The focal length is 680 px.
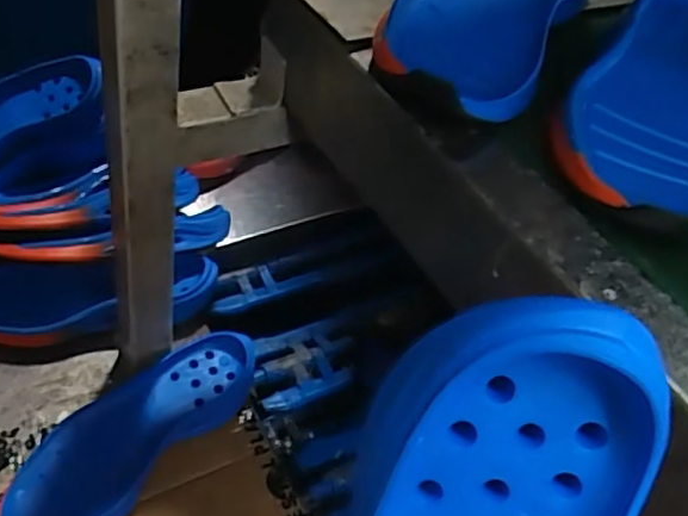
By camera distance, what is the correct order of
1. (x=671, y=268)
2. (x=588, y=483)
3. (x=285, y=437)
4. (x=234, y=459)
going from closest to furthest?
1. (x=588, y=483)
2. (x=671, y=268)
3. (x=234, y=459)
4. (x=285, y=437)

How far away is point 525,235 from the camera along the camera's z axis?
32.6 centimetres

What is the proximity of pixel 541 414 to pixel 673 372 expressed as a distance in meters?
0.104

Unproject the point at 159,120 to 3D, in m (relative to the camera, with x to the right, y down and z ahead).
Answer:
(-0.123, -0.091, 0.442)

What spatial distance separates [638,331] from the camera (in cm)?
19.4

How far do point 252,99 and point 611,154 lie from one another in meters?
0.253

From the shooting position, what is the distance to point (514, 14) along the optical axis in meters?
0.427

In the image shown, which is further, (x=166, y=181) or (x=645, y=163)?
(x=166, y=181)

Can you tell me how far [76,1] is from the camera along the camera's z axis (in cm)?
136.2

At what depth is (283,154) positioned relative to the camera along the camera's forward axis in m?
0.910

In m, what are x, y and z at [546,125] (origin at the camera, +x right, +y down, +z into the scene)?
(0.109, -0.072, 0.374)

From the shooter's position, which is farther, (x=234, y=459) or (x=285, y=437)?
(x=285, y=437)

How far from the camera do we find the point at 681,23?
43.8 centimetres

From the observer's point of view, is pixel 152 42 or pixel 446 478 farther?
pixel 152 42

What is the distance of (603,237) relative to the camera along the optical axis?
329 millimetres

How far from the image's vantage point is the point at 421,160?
38.1cm

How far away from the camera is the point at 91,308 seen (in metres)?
0.652

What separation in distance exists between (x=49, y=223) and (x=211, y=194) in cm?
24.3

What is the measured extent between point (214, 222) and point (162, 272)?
182mm

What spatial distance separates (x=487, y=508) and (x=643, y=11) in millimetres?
342

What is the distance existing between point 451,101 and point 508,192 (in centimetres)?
5.4

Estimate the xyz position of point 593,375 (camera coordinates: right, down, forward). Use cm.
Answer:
(7.3, 3.5, 20.5)

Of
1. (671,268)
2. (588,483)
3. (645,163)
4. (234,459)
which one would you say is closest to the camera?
(588,483)
